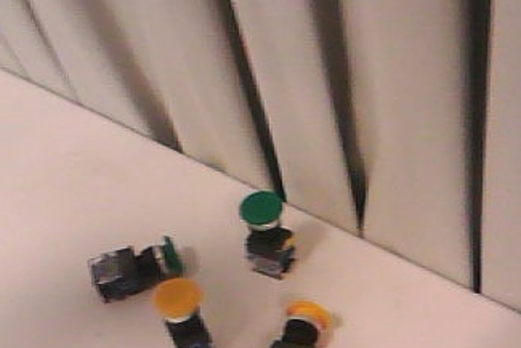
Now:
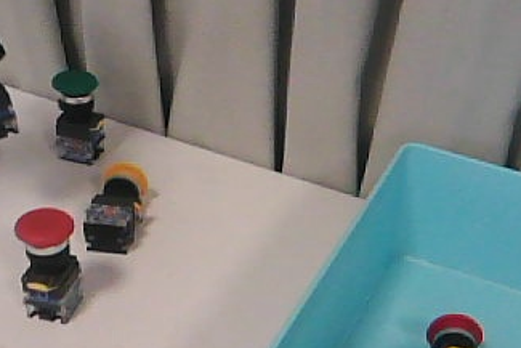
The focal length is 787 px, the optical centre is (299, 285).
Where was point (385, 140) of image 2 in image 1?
out of view
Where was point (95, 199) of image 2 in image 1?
[273, 347]
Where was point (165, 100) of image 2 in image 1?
[359, 202]
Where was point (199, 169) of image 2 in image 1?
[389, 286]
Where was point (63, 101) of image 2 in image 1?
[250, 227]
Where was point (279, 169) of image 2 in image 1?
[478, 289]
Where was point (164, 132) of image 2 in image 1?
[358, 233]
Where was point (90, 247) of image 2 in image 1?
out of view
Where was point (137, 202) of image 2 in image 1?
out of view
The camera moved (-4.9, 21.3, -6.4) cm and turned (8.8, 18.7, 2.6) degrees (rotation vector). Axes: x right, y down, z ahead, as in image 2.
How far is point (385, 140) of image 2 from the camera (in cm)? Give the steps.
Same point in image 1: out of view, so can't triangulate
Depth: about 66.1 cm
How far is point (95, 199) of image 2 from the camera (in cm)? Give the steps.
Same point in image 1: (273, 347)
Lens distortion: small
Corrected for the turn = (273, 347) rotated by (-8.8, -18.7, -2.6) degrees = (5, 488)
Shift in y = 488 - 199 = 289 px
Pixels from centre = 488 - 285 = 203 px
Depth = (focal length * move down - pixels from centre * move ahead) / shift = (787 * 21.3 - 203 * (-6.4)) / 289 = (16763.1 - (-1299.2)) / 289 = 18062.3 / 289 = 62.5 cm
